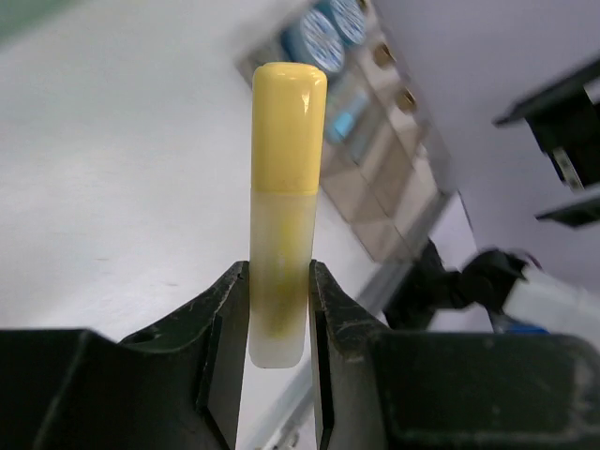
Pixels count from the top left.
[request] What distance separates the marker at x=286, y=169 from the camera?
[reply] 4.8 in.
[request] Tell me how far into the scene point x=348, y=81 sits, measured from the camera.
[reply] 20.8 in.
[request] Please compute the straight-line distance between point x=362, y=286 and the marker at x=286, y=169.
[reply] 15.3 in.
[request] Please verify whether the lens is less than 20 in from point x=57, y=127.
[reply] Yep.
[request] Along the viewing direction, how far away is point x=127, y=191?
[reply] 10.9 in.
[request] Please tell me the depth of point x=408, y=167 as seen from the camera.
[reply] 24.5 in.
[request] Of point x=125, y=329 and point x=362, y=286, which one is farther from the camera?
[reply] Point x=362, y=286.
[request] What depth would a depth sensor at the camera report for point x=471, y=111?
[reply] 26.8 in.
